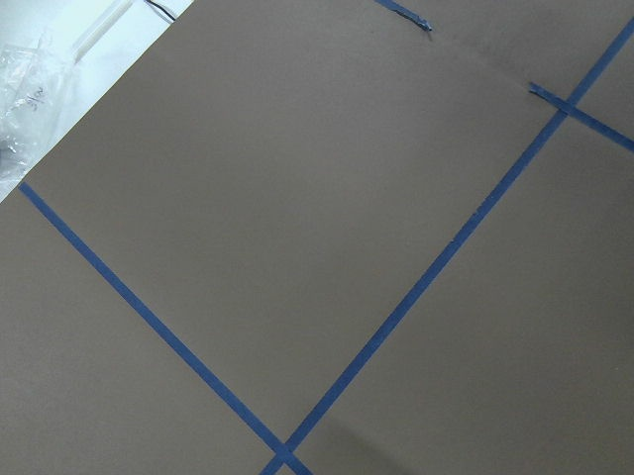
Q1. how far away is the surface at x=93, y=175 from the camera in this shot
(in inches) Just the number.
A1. 19.1

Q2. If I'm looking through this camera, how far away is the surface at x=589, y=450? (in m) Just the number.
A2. 0.353

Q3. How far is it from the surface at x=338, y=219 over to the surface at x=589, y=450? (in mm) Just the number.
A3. 275

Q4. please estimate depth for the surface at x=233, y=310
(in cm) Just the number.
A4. 42.5

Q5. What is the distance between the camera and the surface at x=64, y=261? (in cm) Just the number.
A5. 46.5

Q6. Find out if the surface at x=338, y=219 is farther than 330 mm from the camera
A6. Yes.

